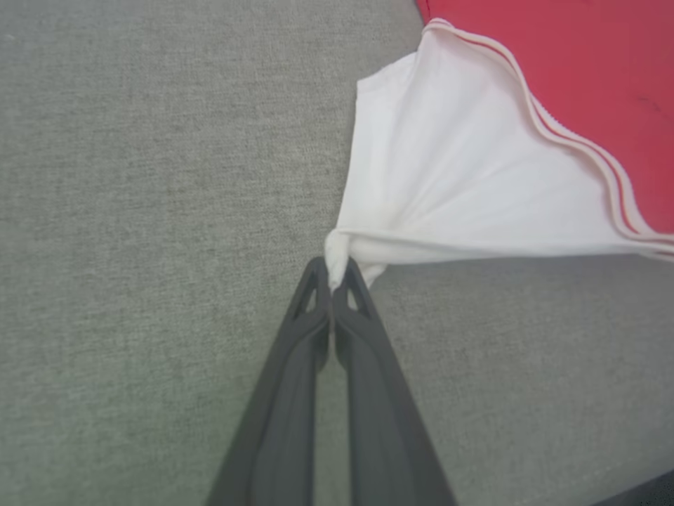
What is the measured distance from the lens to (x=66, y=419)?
0.370 feet

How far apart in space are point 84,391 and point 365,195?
123 millimetres

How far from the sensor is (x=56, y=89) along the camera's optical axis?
0.151 meters

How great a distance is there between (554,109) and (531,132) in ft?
0.084

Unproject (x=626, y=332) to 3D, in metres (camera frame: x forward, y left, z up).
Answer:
(0.148, -0.129, -0.035)

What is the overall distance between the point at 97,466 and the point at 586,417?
0.591 ft

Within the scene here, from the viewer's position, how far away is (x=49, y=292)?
0.404 feet

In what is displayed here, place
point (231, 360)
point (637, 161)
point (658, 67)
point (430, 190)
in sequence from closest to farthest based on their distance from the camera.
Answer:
point (231, 360), point (430, 190), point (637, 161), point (658, 67)

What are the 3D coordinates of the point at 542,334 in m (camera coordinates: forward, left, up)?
(0.142, -0.086, -0.034)

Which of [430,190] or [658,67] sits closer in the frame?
[430,190]

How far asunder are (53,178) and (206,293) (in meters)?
0.080

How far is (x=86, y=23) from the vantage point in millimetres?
169

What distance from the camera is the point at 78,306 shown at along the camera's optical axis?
0.403ft

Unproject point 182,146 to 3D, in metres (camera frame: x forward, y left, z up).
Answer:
(0.146, 0.066, 0.046)

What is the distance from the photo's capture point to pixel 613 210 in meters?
0.157

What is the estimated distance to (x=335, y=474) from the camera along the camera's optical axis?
0.119 metres

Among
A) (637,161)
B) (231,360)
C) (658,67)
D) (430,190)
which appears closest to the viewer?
(231,360)

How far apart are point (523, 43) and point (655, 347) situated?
0.576 ft

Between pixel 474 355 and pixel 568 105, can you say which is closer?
pixel 474 355

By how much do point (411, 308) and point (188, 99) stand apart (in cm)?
13.5

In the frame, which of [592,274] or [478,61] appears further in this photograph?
[478,61]

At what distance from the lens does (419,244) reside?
13.3 cm

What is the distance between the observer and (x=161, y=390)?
0.118m
